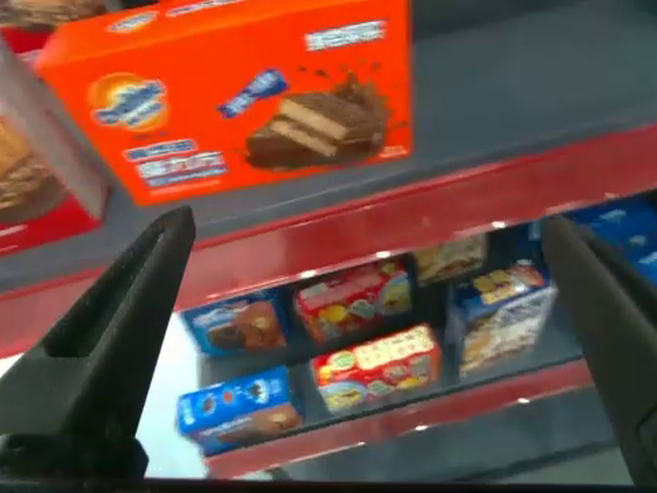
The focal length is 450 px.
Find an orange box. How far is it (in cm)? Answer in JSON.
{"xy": [227, 95], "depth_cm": 19.6}
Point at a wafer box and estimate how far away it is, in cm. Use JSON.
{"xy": [2, 189], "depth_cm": 21.6}
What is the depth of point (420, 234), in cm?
25.2
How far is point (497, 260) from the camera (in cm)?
60.4
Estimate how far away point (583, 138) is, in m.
0.248
